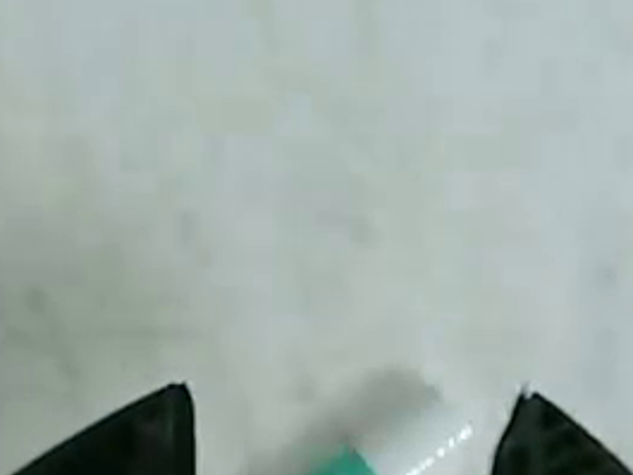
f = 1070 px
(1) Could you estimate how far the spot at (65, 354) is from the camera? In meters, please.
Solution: Approximately 0.251 meters
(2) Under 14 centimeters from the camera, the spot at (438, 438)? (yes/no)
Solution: No
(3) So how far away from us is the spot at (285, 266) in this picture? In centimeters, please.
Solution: Approximately 25.2 centimeters
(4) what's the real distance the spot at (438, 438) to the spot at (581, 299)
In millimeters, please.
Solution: Approximately 45 millimeters
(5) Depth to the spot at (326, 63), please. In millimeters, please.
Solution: Approximately 266 millimeters
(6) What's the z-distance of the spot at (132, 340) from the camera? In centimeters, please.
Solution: Approximately 25.1 centimeters
